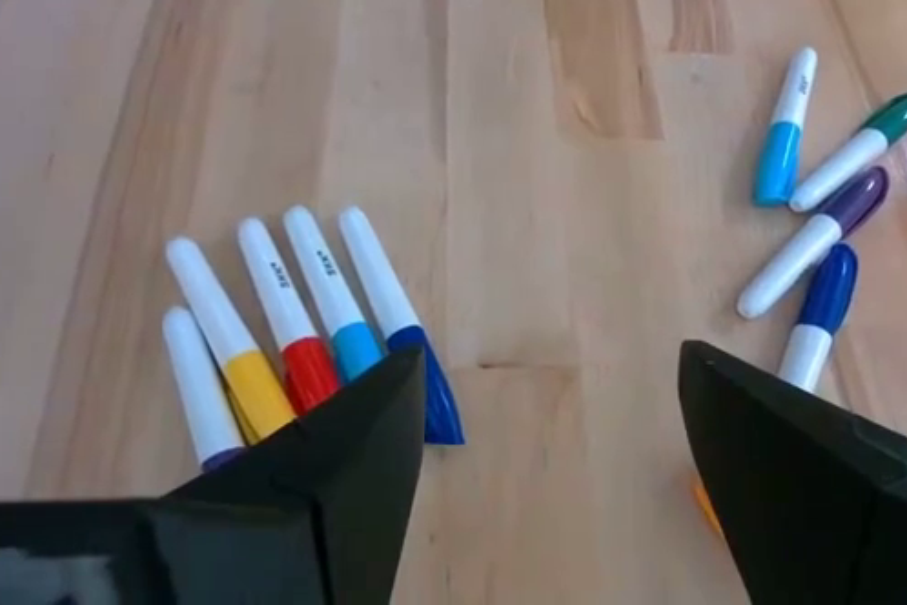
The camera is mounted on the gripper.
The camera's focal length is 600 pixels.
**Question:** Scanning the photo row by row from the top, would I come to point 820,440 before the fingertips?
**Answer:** No.

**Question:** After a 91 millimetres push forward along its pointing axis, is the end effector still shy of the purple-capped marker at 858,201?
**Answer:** yes

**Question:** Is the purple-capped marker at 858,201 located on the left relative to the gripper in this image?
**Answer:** no

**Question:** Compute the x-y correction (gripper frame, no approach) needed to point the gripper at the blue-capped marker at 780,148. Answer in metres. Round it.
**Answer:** It's 0.09 metres right and 0.02 metres up.

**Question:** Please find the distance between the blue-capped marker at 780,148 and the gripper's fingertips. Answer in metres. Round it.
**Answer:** approx 0.17 metres

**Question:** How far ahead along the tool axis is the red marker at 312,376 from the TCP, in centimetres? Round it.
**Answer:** About 6 centimetres, forward only.

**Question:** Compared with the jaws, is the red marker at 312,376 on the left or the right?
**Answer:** My answer: left.

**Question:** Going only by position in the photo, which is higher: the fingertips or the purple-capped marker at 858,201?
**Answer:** In the photo, the purple-capped marker at 858,201 appears higher than the fingertips.

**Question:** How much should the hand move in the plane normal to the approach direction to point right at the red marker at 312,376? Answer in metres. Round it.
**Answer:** Move the gripper 0.07 metres left and 0.03 metres down.

